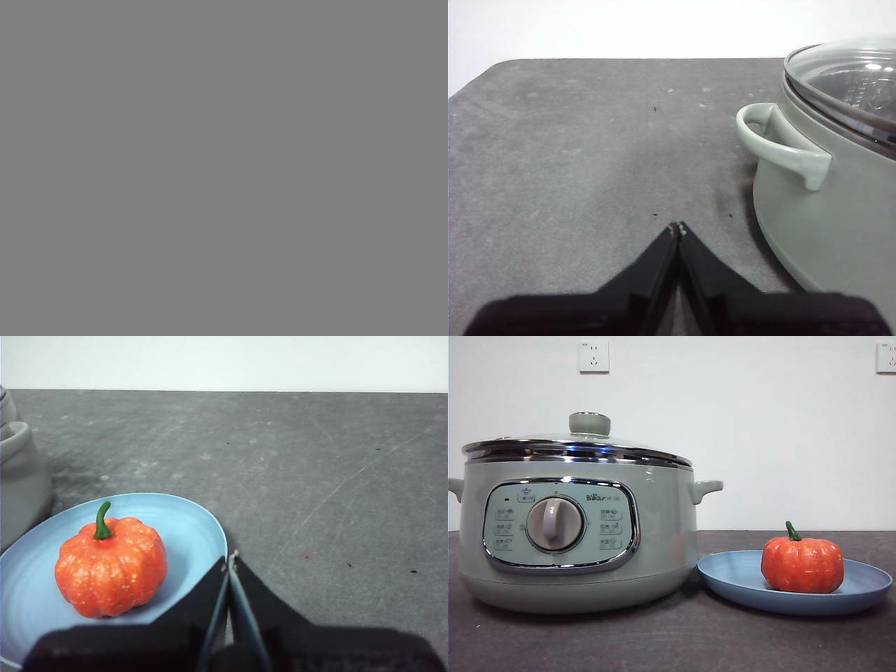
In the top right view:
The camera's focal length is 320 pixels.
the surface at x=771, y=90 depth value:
572 mm
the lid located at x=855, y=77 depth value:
291 mm
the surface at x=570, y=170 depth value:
363 mm
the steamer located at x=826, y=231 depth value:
185 mm
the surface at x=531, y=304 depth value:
55 mm
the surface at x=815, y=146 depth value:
179 mm
